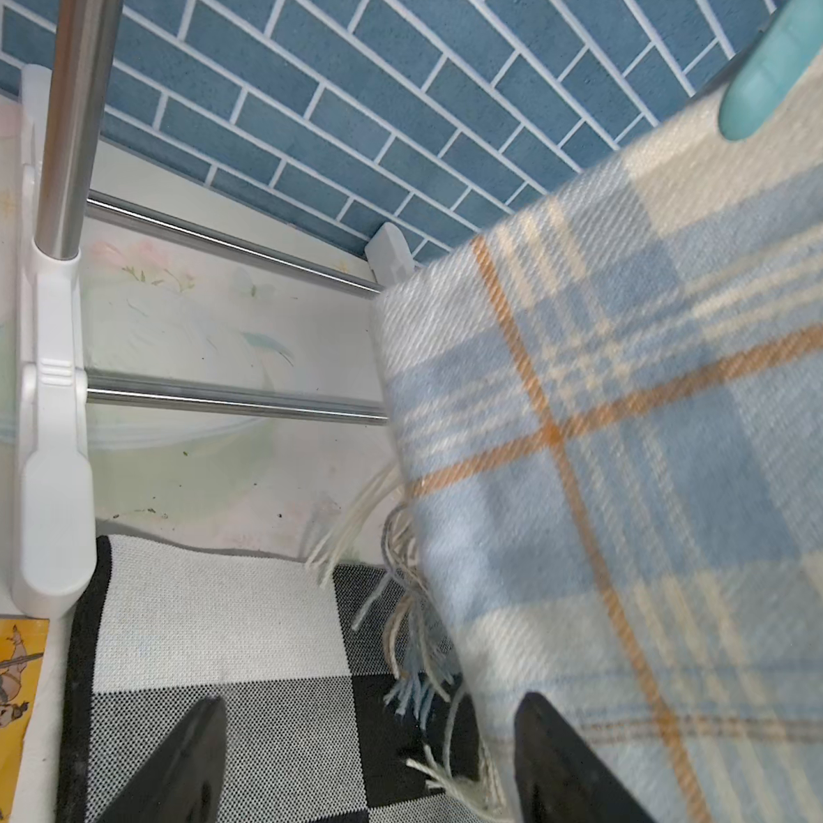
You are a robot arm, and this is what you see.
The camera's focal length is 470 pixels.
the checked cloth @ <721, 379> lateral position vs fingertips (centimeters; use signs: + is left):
-10.9
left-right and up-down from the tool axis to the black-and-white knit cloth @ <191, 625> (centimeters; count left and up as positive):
10.5, -13.1
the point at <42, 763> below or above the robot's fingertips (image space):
below
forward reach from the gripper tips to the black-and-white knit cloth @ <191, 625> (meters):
0.139
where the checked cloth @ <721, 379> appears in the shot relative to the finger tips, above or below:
above
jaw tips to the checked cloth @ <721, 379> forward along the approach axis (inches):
2.9
